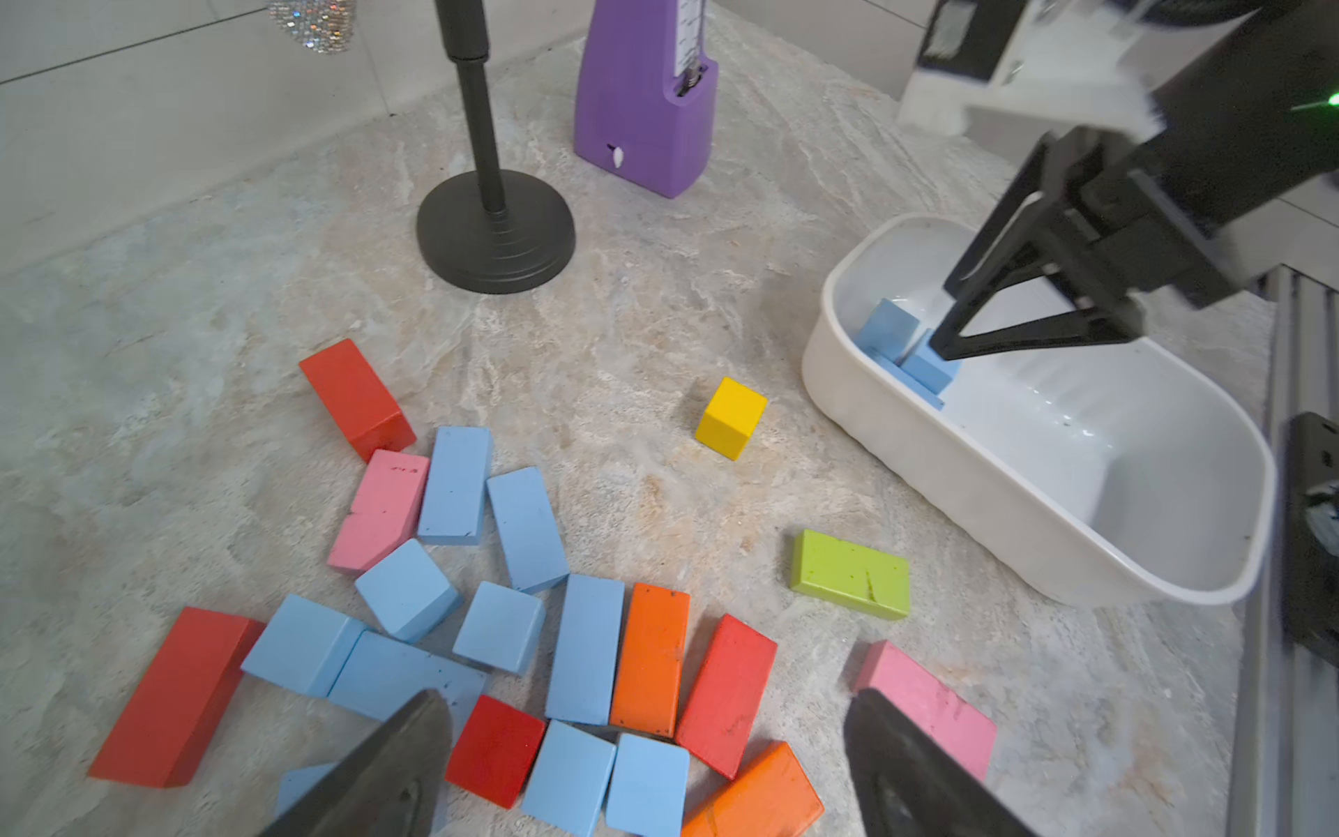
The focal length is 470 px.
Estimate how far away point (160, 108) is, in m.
0.312
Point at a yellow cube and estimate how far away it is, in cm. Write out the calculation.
Location: (733, 417)
Edge pixels: (713, 449), (747, 388)
Size in the image = √((747 − 713)² + (449 − 388)²) = 70 px
Actual size ≈ 3.9 cm
Depth = focal length × actual size / size in the image = 470 × 3.9 / 70 = 26.2 cm
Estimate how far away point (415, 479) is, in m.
0.238
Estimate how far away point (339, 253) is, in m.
0.319
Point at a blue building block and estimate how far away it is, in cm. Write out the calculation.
Location: (526, 529)
Edge pixels: (511, 472), (544, 589)
Size in the image = √((544 − 511)² + (589 − 472)²) = 122 px
Actual size ≈ 5.9 cm
Depth = focal length × actual size / size in the image = 470 × 5.9 / 122 = 22.7 cm
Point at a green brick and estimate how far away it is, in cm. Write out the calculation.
Location: (849, 574)
Edge pixels: (787, 556), (909, 593)
Size in the image = √((909 − 787)² + (593 − 556)²) = 127 px
Actual size ≈ 6.3 cm
Depth = focal length × actual size / size in the image = 470 × 6.3 / 127 = 23.3 cm
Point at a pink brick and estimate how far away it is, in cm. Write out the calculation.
Location: (376, 506)
Edge pixels: (353, 501), (415, 527)
Size in the image = √((415 − 353)² + (527 − 501)²) = 67 px
Actual size ≈ 3.1 cm
Depth = focal length × actual size / size in the image = 470 × 3.1 / 67 = 21.7 cm
